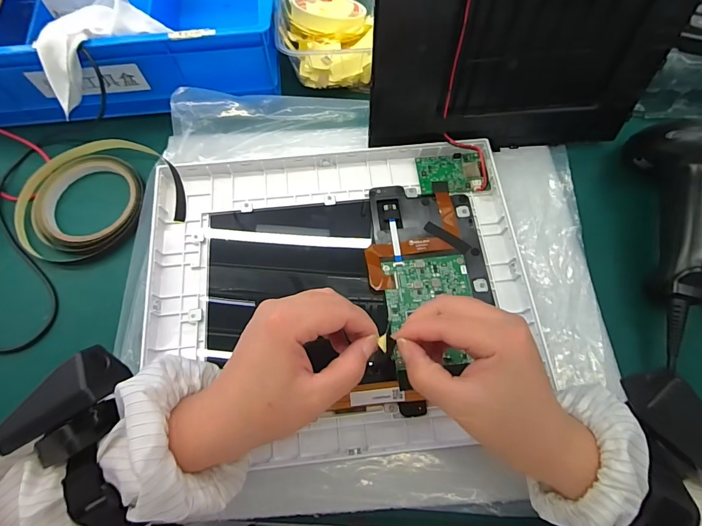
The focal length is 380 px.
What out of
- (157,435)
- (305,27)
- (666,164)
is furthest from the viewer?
(305,27)

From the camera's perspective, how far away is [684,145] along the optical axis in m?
0.324

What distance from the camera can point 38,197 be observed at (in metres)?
0.355

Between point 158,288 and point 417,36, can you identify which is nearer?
point 417,36

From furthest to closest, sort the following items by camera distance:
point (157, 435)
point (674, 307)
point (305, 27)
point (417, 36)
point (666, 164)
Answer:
point (305, 27), point (666, 164), point (674, 307), point (417, 36), point (157, 435)

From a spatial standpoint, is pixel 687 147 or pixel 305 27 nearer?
pixel 687 147

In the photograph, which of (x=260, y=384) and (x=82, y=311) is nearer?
(x=260, y=384)

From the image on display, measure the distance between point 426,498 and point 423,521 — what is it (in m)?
0.020

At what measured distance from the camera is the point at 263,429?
0.193m

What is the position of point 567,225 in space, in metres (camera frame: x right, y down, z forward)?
(0.196, -0.034, 0.346)

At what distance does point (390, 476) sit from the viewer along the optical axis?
0.893ft

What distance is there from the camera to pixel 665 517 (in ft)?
0.672

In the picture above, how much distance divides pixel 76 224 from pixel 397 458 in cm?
35.3

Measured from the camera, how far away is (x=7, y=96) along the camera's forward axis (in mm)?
360

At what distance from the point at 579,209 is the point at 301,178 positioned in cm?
25.8

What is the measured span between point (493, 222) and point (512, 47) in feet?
0.457

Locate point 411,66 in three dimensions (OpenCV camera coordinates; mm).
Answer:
(46, -151, 293)

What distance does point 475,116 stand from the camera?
341mm

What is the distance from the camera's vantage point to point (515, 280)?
322 mm

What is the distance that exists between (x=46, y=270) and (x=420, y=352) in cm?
33.6

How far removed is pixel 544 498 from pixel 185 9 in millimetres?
586

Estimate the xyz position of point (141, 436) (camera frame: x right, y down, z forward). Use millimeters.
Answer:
(-100, 83, 182)

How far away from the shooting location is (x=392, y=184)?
355 millimetres
